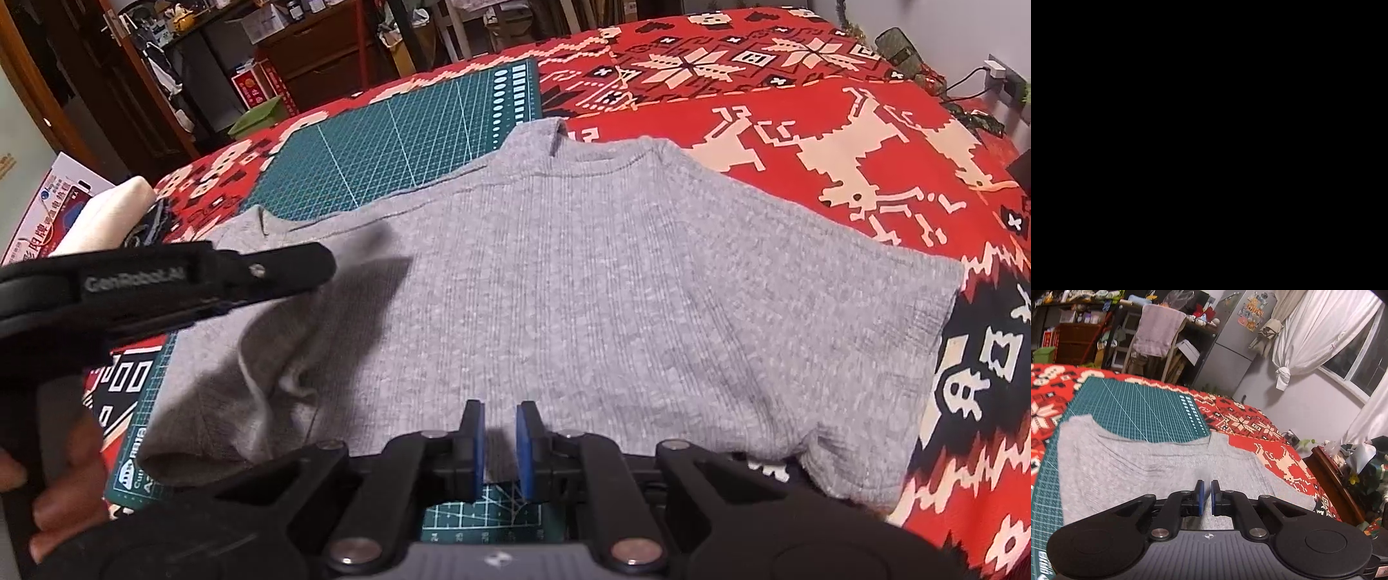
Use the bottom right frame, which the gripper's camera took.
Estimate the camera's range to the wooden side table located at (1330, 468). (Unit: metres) 0.651 metres.
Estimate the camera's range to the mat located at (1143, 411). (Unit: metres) 0.300 metres.
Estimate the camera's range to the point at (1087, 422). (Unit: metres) 0.188 metres.
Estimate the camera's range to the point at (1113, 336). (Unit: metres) 1.015 metres.
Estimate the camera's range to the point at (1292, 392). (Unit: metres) 1.270 metres.
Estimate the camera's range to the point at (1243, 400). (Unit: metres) 1.777 metres.
